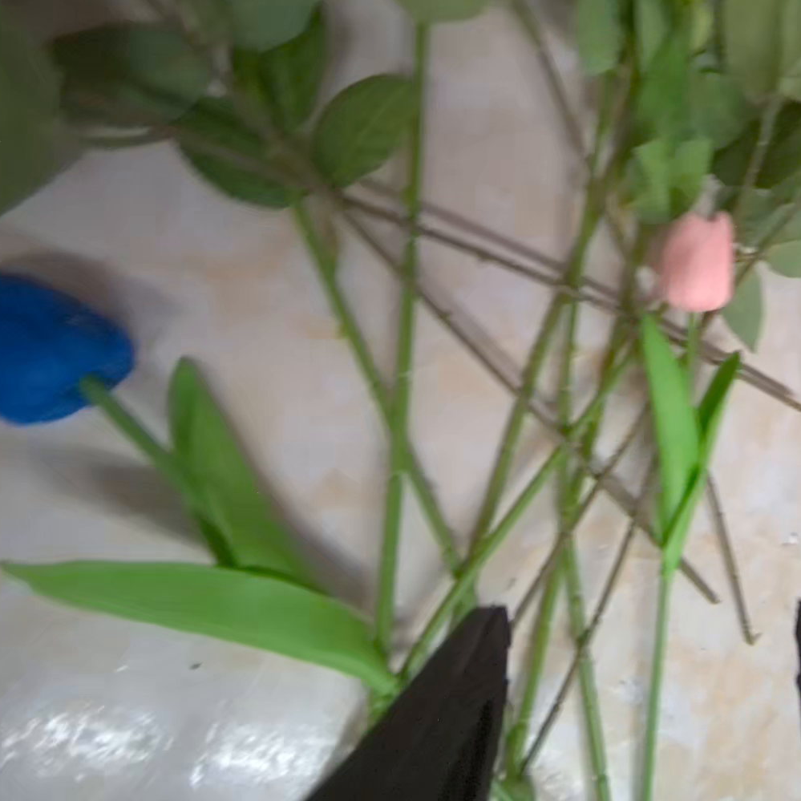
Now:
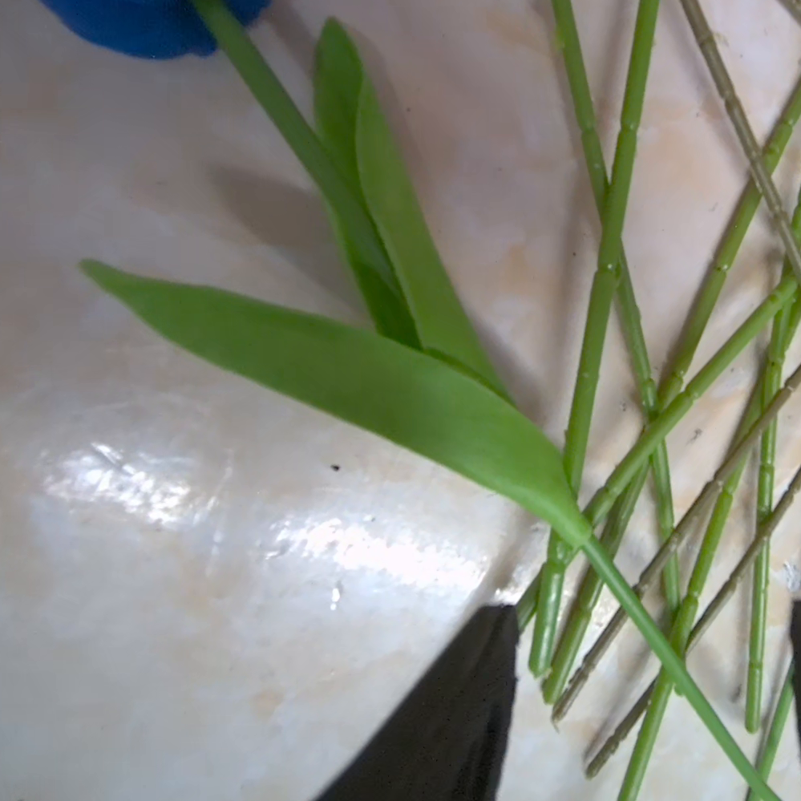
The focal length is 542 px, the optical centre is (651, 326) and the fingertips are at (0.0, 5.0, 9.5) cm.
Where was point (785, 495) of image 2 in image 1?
[596, 617]
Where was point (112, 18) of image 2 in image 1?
[29, 412]
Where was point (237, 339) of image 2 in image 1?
[108, 590]
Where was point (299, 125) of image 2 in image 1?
[146, 436]
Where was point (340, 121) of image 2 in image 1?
[183, 422]
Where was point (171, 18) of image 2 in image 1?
[64, 400]
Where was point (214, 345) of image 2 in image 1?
[93, 597]
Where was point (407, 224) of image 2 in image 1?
[236, 479]
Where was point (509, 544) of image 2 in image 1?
[355, 706]
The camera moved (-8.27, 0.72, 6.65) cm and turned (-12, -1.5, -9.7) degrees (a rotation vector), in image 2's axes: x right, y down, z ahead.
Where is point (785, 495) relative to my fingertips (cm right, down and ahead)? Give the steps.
In image 1: (596, 617)
Lens distortion: small
With the camera's turn undone = (596, 617) rotated by (12, 1.5, 9.7) degrees = (579, 473)
Shift in x = 579 - 785 = -206 px
Pixels from centre = 579 - 651 = -72 px
Depth = (focal length * move right - pixels from centre * move ahead) / shift = (542 * (-8.27) - (-72) * 6.65) / (-206) = (-4482.34 - (-478.8)) / (-206) = -4003.54 / (-206) = 19.4 cm
Right of the camera ≈ 4.8 cm
Down from the camera ≈ 5.7 cm
From the fingertips = (right, down, depth) - fingertips = (4.8, 5.7, 19.4) - (0.0, 5.0, 9.5) = (4.8, 0.7, 9.9) cm
Would closing now pinch that exact spot? no
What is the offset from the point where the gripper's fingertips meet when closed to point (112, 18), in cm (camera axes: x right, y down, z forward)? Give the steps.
In image 1: (29, 412)
Lens distortion: small, but non-square pixels can throw off triangulation
Depth by eye ≈ 8.8 cm
Right of the camera ≈ -8.8 cm
Down from the camera ≈ -4.7 cm
From the fingertips = (right, down, depth) - fingertips = (-8.8, -4.7, 8.8) - (0.0, 5.0, 9.5) = (-8.8, -9.7, -0.7) cm
Would closing now pinch that exact spot? no
